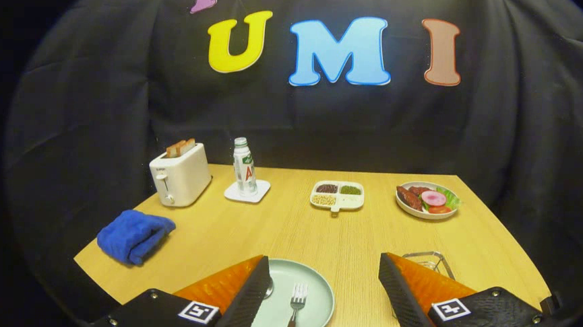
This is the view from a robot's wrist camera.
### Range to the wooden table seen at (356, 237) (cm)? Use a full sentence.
From the look of it, the wooden table seen at (356, 237) is 45.1 centimeters from the camera.

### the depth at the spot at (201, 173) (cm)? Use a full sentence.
Relative to the camera, the spot at (201, 173) sits at a depth of 69.6 centimeters.

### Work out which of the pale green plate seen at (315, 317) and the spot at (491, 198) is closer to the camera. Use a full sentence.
Of the pale green plate seen at (315, 317) and the spot at (491, 198), the lower depth value goes to the pale green plate seen at (315, 317).

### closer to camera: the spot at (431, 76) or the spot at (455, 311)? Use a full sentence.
In the depth comparison of the spot at (431, 76) and the spot at (455, 311), the closer one is the spot at (455, 311).

